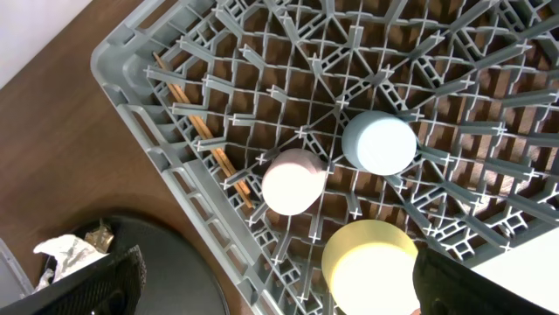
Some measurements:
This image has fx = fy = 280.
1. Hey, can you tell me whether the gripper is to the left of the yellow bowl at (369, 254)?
Yep
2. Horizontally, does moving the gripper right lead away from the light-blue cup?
Nope
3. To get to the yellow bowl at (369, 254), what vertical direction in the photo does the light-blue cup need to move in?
down
